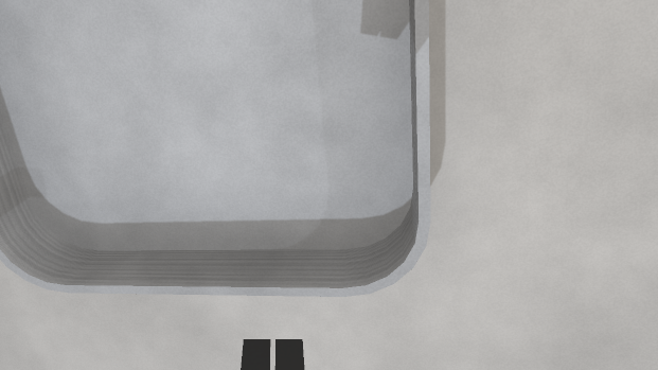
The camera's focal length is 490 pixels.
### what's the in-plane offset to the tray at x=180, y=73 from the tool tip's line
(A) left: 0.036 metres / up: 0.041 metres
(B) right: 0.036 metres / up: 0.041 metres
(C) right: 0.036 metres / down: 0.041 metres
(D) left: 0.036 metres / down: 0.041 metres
(A) left: 0.036 metres / up: 0.041 metres

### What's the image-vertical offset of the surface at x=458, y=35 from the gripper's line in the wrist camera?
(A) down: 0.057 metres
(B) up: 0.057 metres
(B) up: 0.057 metres

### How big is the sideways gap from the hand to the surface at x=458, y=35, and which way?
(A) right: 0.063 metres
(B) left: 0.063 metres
(A) right: 0.063 metres

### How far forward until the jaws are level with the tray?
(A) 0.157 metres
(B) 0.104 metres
(B) 0.104 metres

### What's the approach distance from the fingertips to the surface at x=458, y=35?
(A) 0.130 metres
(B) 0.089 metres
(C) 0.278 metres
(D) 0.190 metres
(B) 0.089 metres

